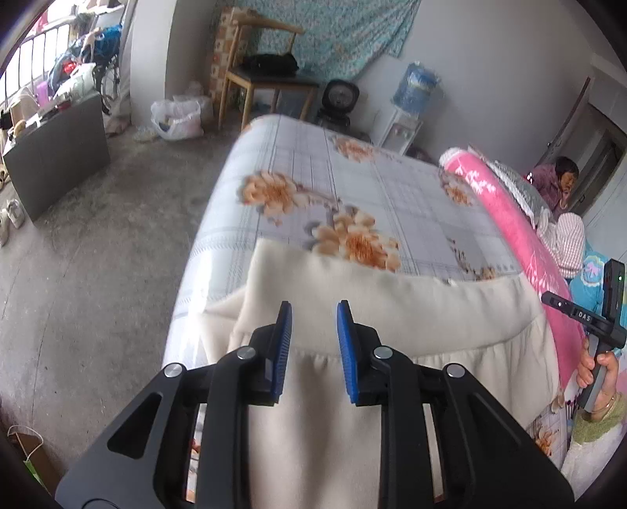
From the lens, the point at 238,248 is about 23.2 centimetres away.
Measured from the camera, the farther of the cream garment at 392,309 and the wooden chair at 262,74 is the wooden chair.
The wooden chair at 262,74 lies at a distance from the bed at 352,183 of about 99.2 centimetres.
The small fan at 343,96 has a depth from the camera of 143.4 centimetres.
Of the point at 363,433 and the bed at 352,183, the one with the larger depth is the bed at 352,183.
